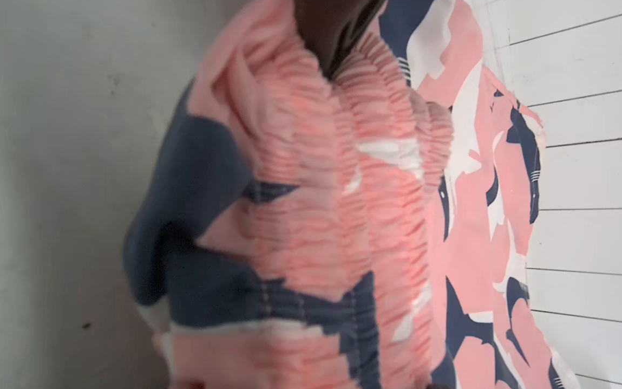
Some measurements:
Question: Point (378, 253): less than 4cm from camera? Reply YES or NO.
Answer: NO.

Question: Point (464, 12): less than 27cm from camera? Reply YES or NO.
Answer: YES.

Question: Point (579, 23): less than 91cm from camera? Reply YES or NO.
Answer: YES.

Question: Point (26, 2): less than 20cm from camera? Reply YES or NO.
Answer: YES.

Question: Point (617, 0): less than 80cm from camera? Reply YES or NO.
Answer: YES.

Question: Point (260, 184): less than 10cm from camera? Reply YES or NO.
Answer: YES.

